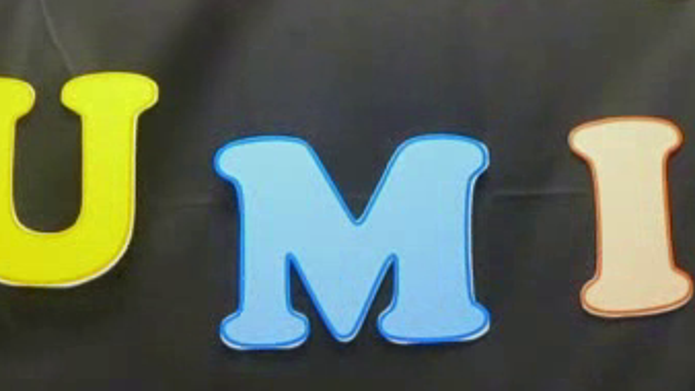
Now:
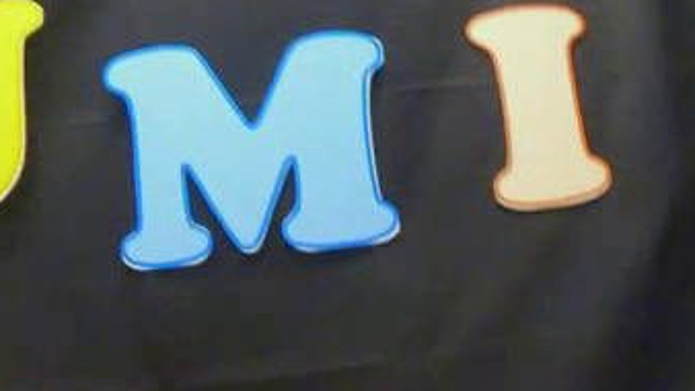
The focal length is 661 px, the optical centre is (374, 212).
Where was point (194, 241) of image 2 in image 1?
[292, 326]
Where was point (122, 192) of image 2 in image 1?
[226, 274]
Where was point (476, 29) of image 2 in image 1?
[578, 138]
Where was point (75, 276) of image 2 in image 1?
[173, 348]
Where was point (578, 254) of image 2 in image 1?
[654, 360]
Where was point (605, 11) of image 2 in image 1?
out of view
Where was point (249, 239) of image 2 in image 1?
[345, 329]
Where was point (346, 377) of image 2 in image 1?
out of view
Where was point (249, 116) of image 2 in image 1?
[355, 212]
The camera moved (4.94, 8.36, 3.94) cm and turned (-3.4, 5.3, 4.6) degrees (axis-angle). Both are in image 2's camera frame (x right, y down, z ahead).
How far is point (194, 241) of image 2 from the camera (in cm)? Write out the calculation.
In image 1: (292, 326)
Lens distortion: too large to triangulate
Depth by eye ≈ 74.8 cm
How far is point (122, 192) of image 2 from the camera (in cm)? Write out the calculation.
In image 1: (226, 274)
Lens distortion: too large to triangulate
Depth by eye ≈ 73.3 cm
